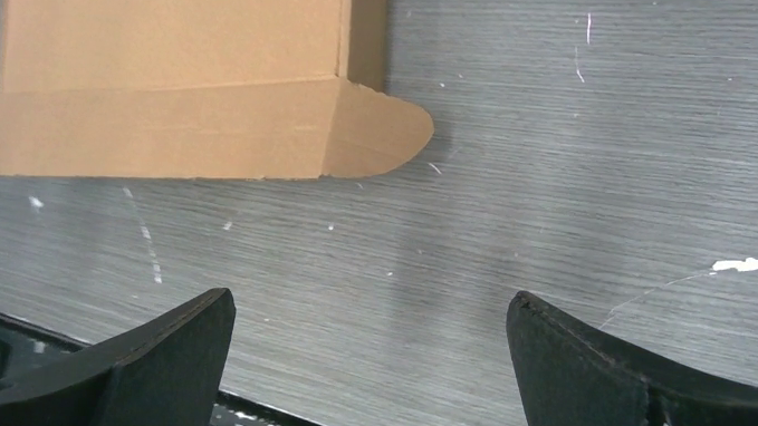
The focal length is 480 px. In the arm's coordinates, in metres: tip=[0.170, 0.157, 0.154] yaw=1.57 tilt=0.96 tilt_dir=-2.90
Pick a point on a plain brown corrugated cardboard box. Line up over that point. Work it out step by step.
Plain brown corrugated cardboard box: at (182, 73)
Spot straight below the gripper: (451, 282)
Gap right in the image ≈ -0.142 m
Gap up in the image ≈ 0.123 m
Image right, in the arm's axes = (cos(yaw), sin(yaw)) = (cos(1.57), sin(1.57)) = (0.001, 1.000)
Image up, in the arm's axes = (-sin(yaw), cos(yaw)) = (-1.000, 0.001)
Move = gap right × image right + gap up × image up = -0.142 × (0.001, 1.000) + 0.123 × (-1.000, 0.001) = (-0.123, -0.142) m
New position = tip + move = (0.170, 0.157) + (-0.123, -0.142) = (0.047, 0.015) m
Length of the move = √((-0.123)² + (-0.142)²) = 0.188 m
Lined up before moving (within 0.02 m)? 0.188 ≥ 0.02, so no
